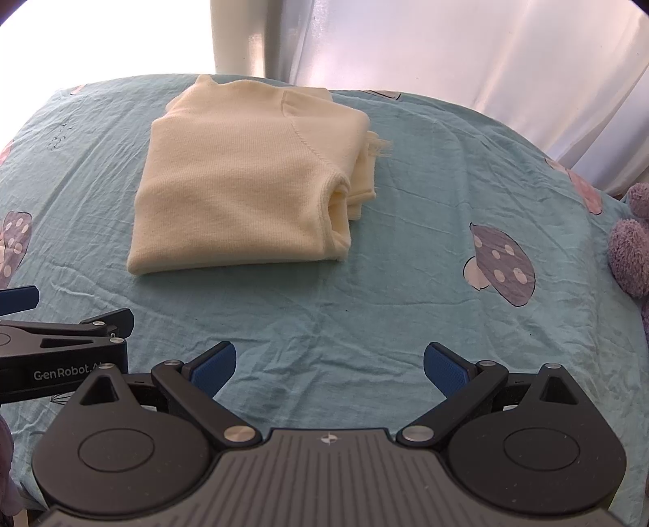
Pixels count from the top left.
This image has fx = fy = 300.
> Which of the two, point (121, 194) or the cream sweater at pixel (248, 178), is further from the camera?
point (121, 194)
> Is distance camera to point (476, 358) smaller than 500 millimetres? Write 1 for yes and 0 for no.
1
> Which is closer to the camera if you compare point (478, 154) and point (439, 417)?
point (439, 417)
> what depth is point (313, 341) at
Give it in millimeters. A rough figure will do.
216 millimetres
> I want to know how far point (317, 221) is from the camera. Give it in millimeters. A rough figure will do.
208 millimetres
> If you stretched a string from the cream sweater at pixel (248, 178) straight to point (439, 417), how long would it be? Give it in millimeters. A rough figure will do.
212 millimetres
